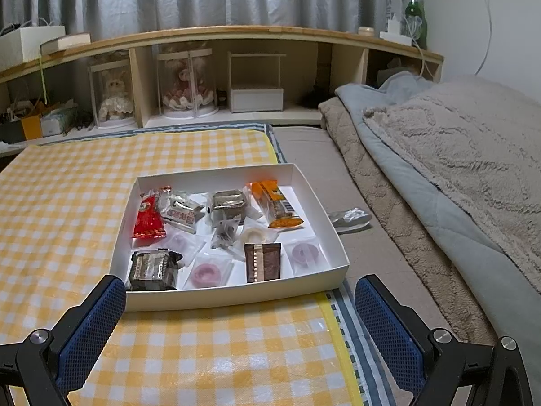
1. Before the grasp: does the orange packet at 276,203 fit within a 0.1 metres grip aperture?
yep
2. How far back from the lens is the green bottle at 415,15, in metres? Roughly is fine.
0.67 metres
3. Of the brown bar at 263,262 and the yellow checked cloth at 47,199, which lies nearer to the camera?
the brown bar
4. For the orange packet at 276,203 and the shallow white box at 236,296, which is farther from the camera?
the orange packet
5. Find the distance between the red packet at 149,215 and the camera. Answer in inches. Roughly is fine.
17 inches
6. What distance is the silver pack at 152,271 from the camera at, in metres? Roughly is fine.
0.34 metres
